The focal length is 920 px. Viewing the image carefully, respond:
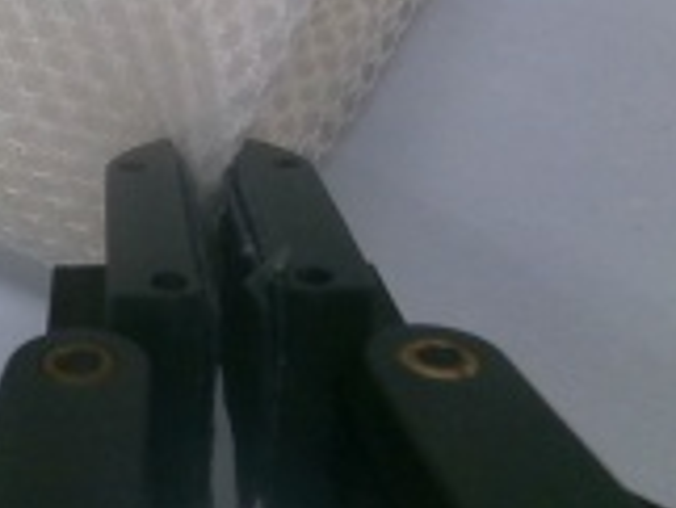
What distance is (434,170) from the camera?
0.140 metres

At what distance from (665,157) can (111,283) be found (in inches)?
3.89

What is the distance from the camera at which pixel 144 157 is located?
95mm

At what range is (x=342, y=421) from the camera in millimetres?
77

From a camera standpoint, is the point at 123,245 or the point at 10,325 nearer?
the point at 123,245

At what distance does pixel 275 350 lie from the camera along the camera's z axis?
0.251 ft

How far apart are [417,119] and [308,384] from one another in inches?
2.87

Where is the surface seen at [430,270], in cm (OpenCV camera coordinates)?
(1.2, 0.2, 13.3)

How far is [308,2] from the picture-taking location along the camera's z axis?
10.6 centimetres

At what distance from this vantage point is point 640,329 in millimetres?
135

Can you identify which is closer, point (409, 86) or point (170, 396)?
point (170, 396)

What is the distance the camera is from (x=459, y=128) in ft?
0.472

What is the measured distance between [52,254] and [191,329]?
4.0 cm

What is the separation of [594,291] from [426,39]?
45 millimetres

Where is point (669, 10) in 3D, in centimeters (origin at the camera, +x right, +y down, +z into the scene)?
(5.2, -3.9, 15.8)

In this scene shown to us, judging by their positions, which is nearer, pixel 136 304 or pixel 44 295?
pixel 136 304

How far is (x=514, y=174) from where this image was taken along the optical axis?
0.142 meters

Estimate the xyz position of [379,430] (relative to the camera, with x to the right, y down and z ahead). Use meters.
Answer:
(0.002, 0.012, 0.069)

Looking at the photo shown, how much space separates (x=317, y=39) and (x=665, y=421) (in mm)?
65

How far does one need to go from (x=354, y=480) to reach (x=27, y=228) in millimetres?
52

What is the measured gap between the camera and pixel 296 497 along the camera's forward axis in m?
0.080
